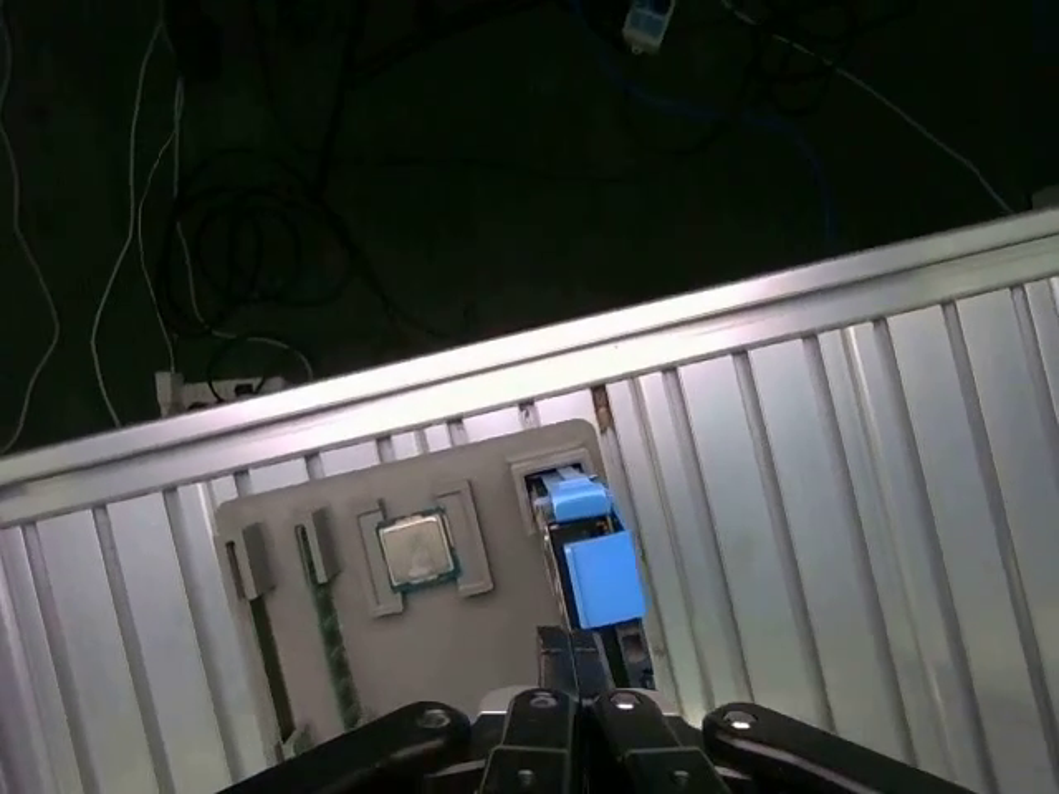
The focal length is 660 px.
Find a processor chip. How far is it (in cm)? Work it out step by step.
Location: (417, 546)
Edges: (409, 517), (426, 584)
Span in the image = sqrt((426 - 409)^2 + (584 - 517)^2) = 69 px
True span: about 3.6 cm
Distance from the camera = focal length * true span / span in the image = 660 * 3.6 / 69 = 34.4 cm
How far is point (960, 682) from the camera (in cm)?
35.6
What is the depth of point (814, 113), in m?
1.198
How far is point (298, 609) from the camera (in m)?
0.343
